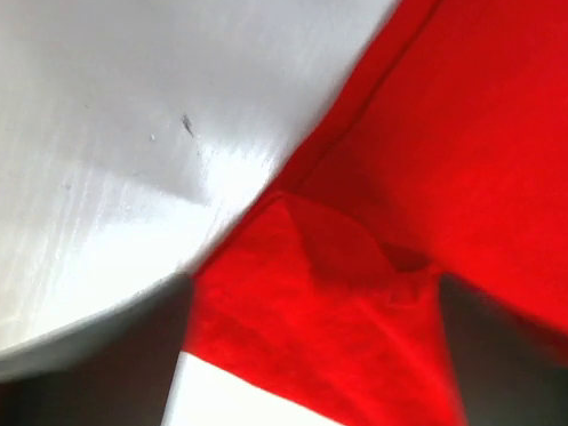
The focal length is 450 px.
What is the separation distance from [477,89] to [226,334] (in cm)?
14.4

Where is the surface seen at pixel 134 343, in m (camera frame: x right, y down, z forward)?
(-0.035, 0.030, 0.103)

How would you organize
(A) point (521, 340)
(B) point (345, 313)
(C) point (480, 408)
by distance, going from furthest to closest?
1. (B) point (345, 313)
2. (C) point (480, 408)
3. (A) point (521, 340)

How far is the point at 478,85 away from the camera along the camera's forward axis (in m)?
0.150

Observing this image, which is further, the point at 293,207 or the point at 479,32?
the point at 293,207

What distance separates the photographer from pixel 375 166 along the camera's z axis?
166mm

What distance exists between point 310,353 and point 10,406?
0.534ft

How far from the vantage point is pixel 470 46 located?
0.144 metres

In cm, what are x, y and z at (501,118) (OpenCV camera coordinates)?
(7.7, -3.4, 15.7)

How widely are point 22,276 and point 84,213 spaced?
4.2cm

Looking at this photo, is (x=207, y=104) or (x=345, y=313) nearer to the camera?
(x=207, y=104)

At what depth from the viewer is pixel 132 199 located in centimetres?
16.7

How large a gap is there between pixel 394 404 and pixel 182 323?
0.512 ft

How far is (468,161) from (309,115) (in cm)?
6.4

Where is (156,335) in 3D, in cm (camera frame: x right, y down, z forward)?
(-3.3, 3.2, 11.6)

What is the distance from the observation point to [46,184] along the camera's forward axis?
0.529ft

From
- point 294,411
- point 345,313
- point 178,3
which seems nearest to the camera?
point 178,3

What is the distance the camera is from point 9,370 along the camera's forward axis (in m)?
0.074

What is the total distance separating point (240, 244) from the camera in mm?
180

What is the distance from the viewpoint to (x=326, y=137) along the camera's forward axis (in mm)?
158

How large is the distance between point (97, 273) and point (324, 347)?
10.6 cm

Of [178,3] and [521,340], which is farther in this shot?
[178,3]

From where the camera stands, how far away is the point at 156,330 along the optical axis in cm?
11.6
